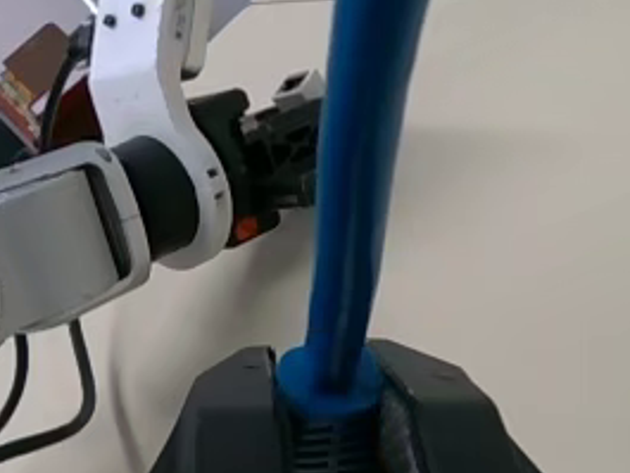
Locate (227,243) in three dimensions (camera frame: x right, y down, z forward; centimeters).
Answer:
(-3.7, 0.3, 39.1)

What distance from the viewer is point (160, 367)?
0.42m

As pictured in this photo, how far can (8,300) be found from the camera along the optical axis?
0.30 metres

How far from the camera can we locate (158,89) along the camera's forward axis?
352 millimetres

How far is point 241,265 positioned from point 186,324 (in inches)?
1.50

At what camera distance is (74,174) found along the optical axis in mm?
320

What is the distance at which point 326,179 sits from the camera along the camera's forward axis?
0.07m

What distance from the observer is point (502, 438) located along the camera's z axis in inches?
3.01

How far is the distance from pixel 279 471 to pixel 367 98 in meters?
0.03

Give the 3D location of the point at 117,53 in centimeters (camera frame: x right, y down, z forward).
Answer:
(-7.7, -7.1, 36.3)

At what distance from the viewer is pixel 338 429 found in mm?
86

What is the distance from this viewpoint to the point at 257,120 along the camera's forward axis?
39.0 centimetres

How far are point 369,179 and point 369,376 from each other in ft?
0.08

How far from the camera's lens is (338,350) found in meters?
0.08

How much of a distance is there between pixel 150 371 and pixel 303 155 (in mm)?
120

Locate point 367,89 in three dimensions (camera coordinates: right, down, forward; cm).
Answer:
(0.3, -1.0, 6.6)
